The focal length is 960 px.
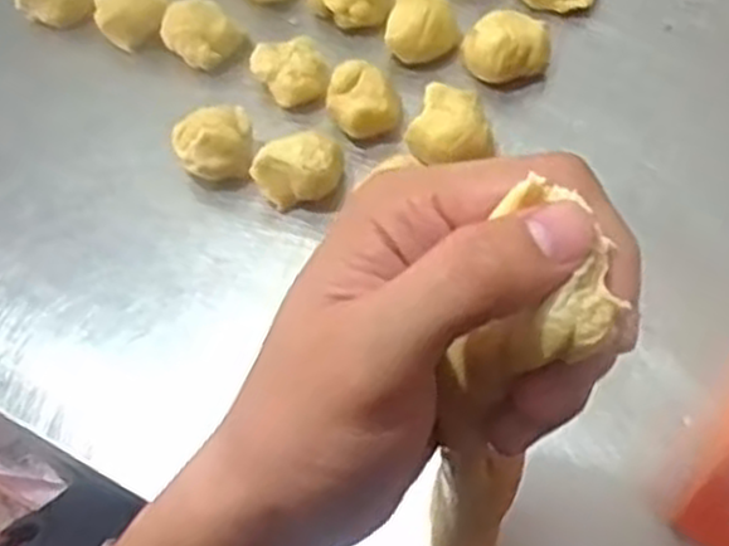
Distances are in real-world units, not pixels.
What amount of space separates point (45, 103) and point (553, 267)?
1.246ft

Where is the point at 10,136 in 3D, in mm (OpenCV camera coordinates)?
(-184, -71, 509)

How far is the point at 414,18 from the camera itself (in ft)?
1.625

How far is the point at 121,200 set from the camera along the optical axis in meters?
0.476

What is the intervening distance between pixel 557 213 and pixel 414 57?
0.298 m

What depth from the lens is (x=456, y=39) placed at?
504 millimetres

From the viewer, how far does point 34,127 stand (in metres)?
0.511

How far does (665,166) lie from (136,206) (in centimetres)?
26.1

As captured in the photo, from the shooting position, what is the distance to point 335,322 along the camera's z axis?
224mm

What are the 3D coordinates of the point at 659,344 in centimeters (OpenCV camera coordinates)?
(12.8, 3.1, 41.1)

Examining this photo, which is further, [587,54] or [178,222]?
[587,54]

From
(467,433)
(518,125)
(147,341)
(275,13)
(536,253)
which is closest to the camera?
(536,253)

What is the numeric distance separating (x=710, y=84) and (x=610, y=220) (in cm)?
30.6

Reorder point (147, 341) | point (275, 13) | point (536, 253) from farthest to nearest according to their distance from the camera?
1. point (275, 13)
2. point (147, 341)
3. point (536, 253)

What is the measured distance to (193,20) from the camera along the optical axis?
1.676 feet

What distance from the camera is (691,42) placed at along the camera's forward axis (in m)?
0.515

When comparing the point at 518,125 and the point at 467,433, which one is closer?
the point at 467,433

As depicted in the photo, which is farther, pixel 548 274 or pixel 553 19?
pixel 553 19

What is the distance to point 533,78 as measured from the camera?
49.7 cm

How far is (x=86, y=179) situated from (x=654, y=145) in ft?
0.936

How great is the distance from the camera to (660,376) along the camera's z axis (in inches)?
15.82

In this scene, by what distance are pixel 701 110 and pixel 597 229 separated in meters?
0.300

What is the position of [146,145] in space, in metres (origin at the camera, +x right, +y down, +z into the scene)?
(-0.111, -0.065, 0.497)
